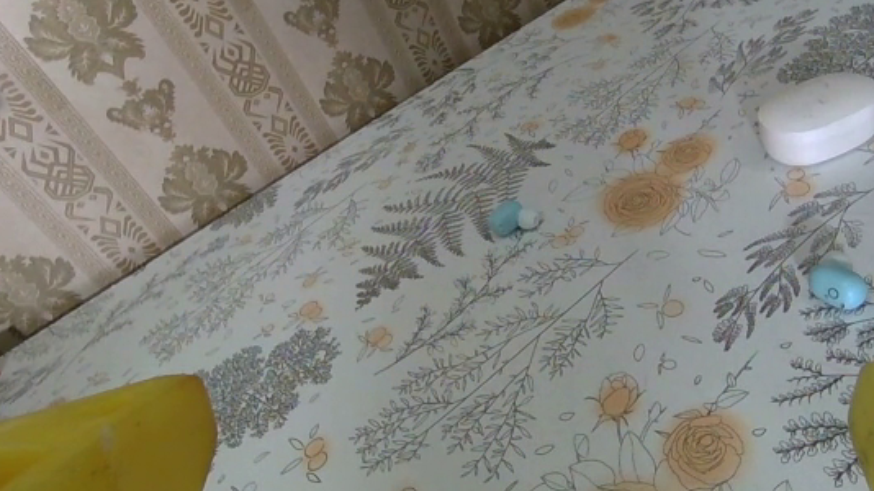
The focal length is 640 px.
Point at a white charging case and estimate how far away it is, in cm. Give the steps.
Location: (819, 118)
Opposite edges: (806, 80), (836, 155)
Apparent span = sqrt((836 - 806)^2 + (155 - 80)^2) = 81 px
Real span: about 4.1 cm
Depth = focal length * real span / apparent span = 640 * 4.1 / 81 = 32.4 cm
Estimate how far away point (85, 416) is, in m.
0.08
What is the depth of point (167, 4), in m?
0.45
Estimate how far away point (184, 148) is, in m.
0.48
